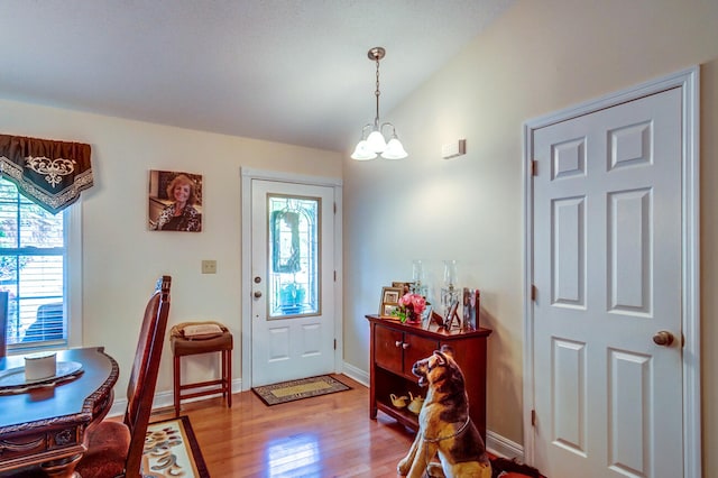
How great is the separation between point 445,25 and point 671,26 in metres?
1.21

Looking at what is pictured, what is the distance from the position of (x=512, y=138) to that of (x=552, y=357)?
1.32 meters

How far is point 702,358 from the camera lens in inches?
65.4

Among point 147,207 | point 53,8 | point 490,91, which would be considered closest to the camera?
point 53,8

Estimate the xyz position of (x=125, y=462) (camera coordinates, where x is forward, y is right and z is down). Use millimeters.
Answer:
(1517, -896, 857)

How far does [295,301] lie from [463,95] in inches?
93.9

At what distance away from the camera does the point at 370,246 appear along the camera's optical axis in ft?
12.4

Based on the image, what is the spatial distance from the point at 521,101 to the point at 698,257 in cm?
126

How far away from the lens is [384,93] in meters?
3.23

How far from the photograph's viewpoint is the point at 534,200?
7.61 ft

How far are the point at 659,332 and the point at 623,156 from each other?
84cm

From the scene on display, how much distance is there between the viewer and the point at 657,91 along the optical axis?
1.80 m

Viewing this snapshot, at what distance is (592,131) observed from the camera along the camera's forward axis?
6.73 feet

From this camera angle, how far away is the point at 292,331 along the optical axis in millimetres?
3871

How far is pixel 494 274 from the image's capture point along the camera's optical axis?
2.55m

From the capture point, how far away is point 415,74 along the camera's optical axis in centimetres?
302

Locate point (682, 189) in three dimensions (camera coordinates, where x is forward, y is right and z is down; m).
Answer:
(1.72, 1.41, -0.22)

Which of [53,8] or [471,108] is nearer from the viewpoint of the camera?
[53,8]

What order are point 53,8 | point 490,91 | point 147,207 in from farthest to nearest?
point 147,207 → point 490,91 → point 53,8

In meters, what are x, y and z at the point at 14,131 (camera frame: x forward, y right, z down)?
(2.75, -2.39, -0.74)

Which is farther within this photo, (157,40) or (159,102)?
(159,102)

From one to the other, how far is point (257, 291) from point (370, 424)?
156cm
